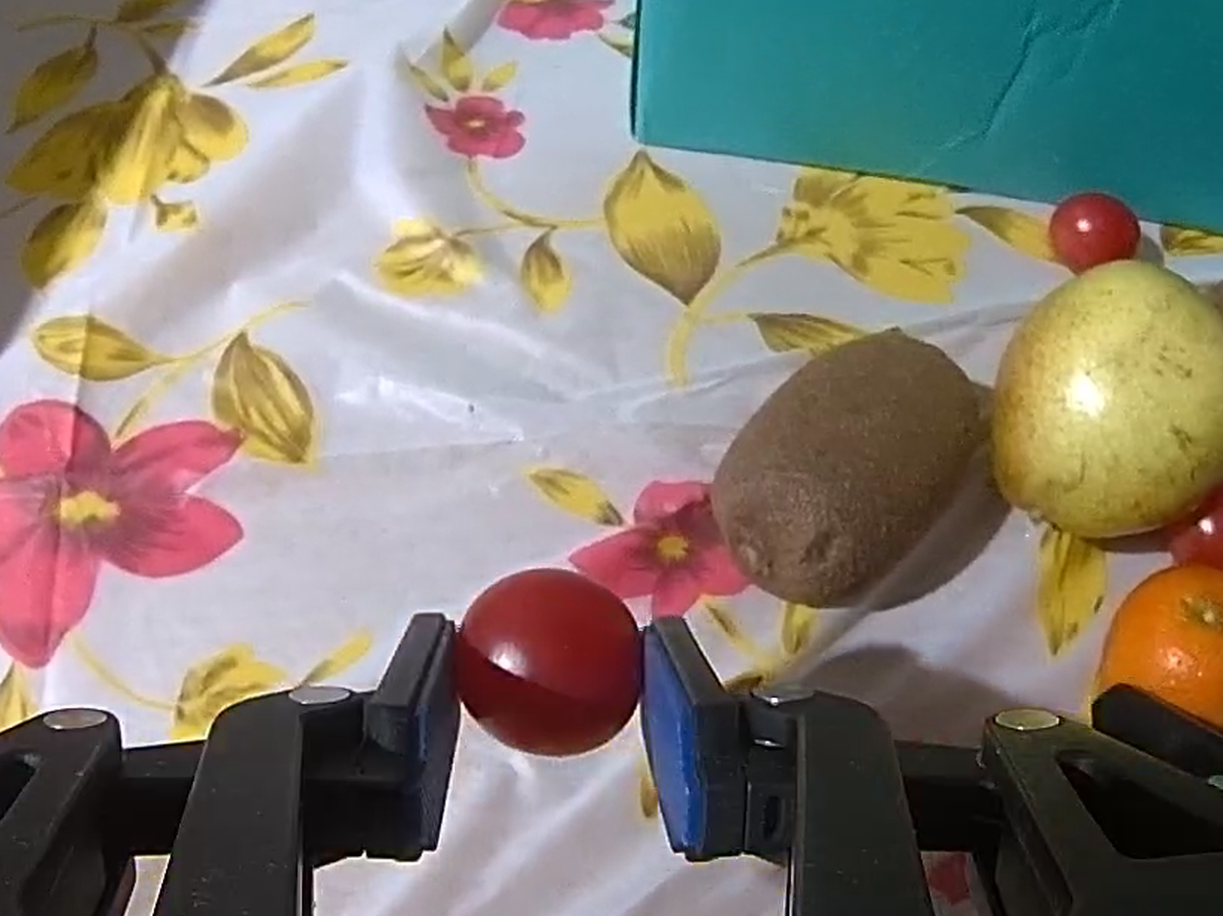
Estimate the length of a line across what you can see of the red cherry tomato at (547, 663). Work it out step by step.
True size ≈ 2.5 cm
Endpoints: (547, 568), (547, 756)
Size in pixels = 756 - 568 = 188 px
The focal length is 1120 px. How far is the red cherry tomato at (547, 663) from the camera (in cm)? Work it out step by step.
Distance = focal length × true size / size in pixels = 1120 × 2.5 / 188 = 14.9 cm
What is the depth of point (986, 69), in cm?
28.2
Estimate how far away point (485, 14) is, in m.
0.362
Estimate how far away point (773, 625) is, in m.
0.234
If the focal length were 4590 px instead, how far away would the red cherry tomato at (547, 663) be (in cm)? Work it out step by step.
Distance = focal length × true size / size in pixels = 4590 × 2.5 / 188 = 61.0 cm
